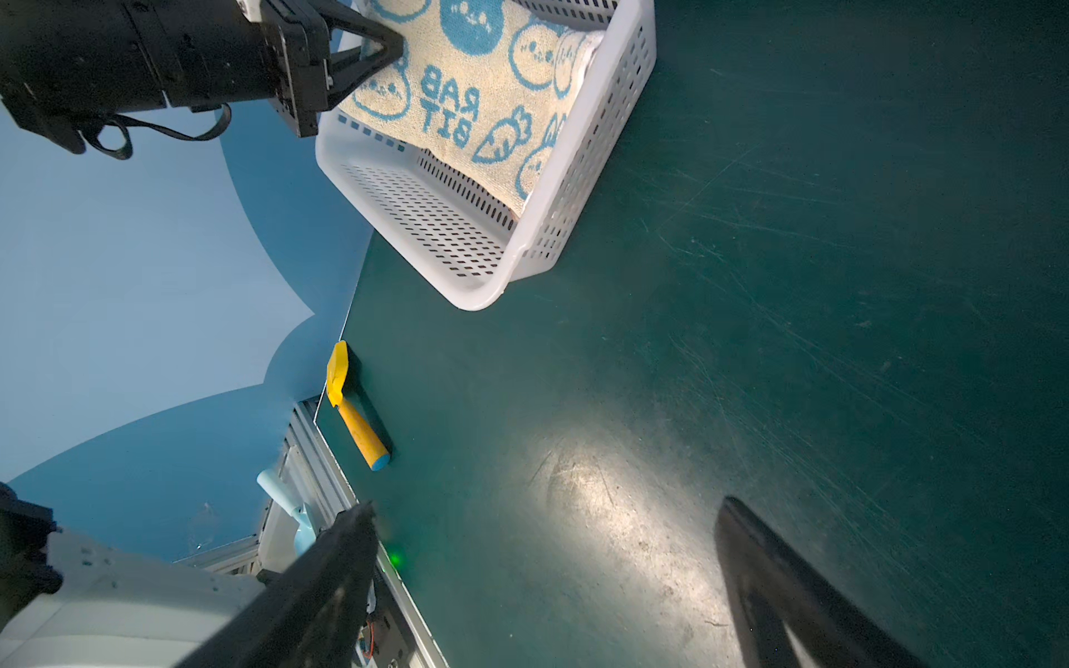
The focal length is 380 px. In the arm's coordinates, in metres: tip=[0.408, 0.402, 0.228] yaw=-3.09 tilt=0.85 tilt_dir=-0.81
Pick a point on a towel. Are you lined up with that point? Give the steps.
Towel: at (476, 93)
Spot straight below the gripper: (712, 426)
Gap right in the image: about -0.144 m
Gap up in the image: about 0.248 m
Image right, in the arm's axes = (cos(yaw), sin(yaw)) = (cos(-3.09), sin(-3.09)) = (-0.999, -0.052)
Image up, in the arm's axes = (-sin(yaw), cos(yaw)) = (0.052, -0.999)
Move = gap right * image right + gap up * image up = -0.144 * (-0.999, -0.052) + 0.248 * (0.052, -0.999) = (0.157, -0.240) m
Goal = tip + move = (0.408, 0.402) + (0.157, -0.240) = (0.565, 0.162) m
Length of the move = sqrt(0.157^2 + (-0.240)^2) = 0.287 m
Lined up (within 0.02 m)? 0.287 >= 0.02, so no
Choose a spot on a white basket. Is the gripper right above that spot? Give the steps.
White basket: at (451, 228)
Spot straight below the gripper: (712, 426)
Gap right in the image: about -0.210 m
Gap up in the image: about 0.164 m
Image right, in the arm's axes = (cos(yaw), sin(yaw)) = (cos(-3.09), sin(-3.09)) = (-0.999, -0.052)
Image up, in the arm's axes = (-sin(yaw), cos(yaw)) = (0.052, -0.999)
Move = gap right * image right + gap up * image up = -0.210 * (-0.999, -0.052) + 0.164 * (0.052, -0.999) = (0.218, -0.153) m
Goal = tip + move = (0.408, 0.402) + (0.218, -0.153) = (0.626, 0.249) m
Length of the move = sqrt(0.218^2 + (-0.153)^2) = 0.266 m
Lined up (within 0.02 m)? 0.266 >= 0.02, so no
